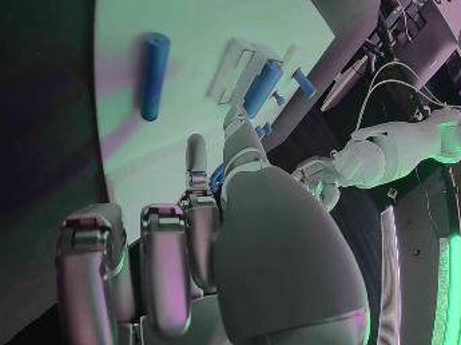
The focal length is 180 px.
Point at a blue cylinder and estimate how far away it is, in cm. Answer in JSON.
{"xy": [157, 44], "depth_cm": 8.1}
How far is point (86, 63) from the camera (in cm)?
7.0
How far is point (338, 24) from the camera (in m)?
0.246
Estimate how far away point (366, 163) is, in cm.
29.8
